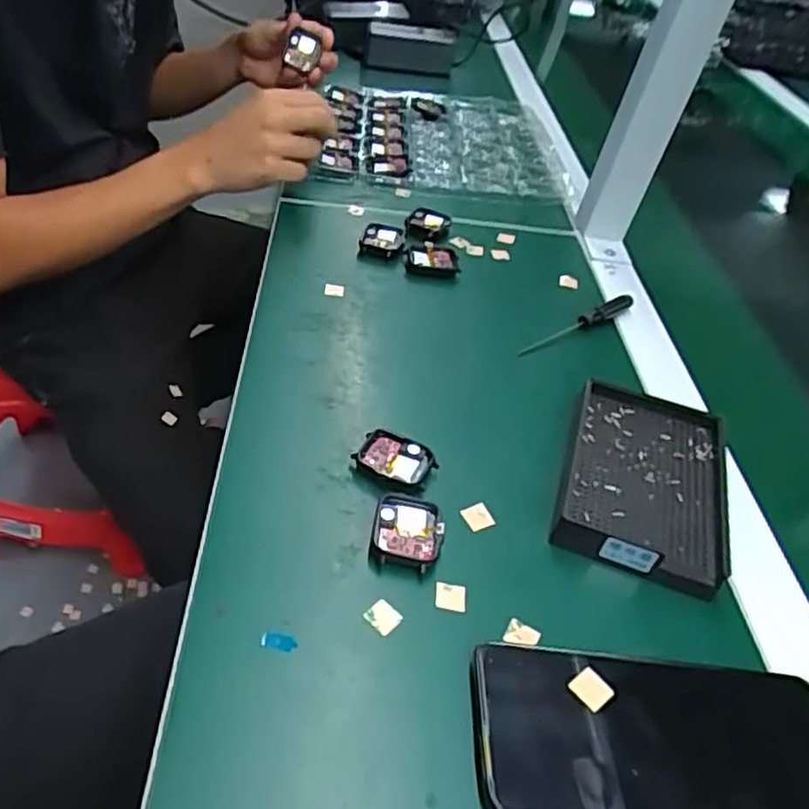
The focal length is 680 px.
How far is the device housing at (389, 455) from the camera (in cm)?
42.9
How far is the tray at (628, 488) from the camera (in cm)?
42.7
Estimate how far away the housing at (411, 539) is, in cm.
38.8
